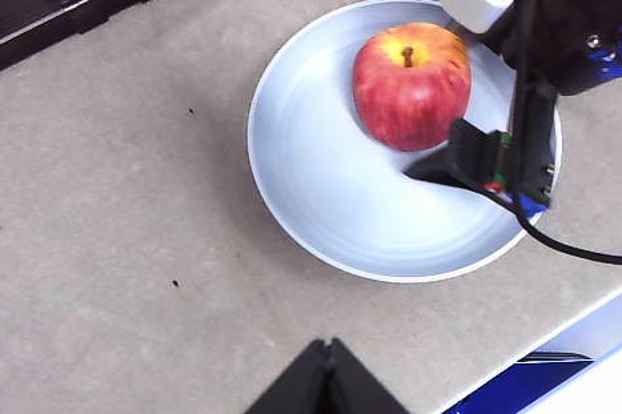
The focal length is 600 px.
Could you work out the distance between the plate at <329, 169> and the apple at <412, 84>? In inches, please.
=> Straight line: 3.0 in.
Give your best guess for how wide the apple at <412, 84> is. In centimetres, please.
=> About 7.5 cm.
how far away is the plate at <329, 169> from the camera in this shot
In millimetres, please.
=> 397 mm from the camera.
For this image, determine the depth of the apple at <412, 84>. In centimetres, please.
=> The camera is 37.2 cm from the apple at <412, 84>.
